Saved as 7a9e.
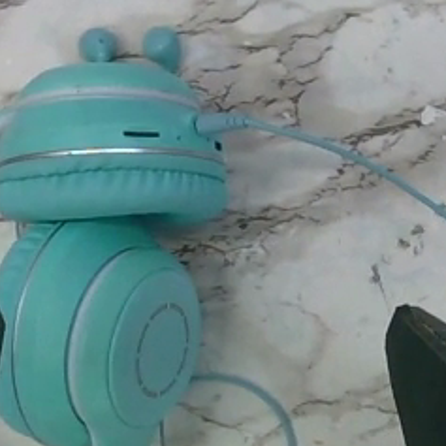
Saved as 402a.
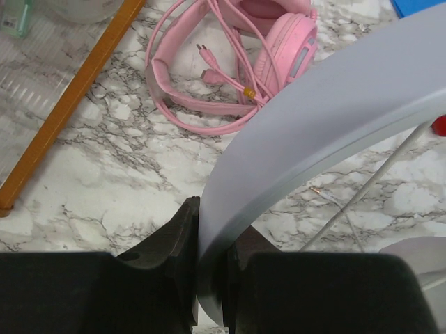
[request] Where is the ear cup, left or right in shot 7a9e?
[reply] left
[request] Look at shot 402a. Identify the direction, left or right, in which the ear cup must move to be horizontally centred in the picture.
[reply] left
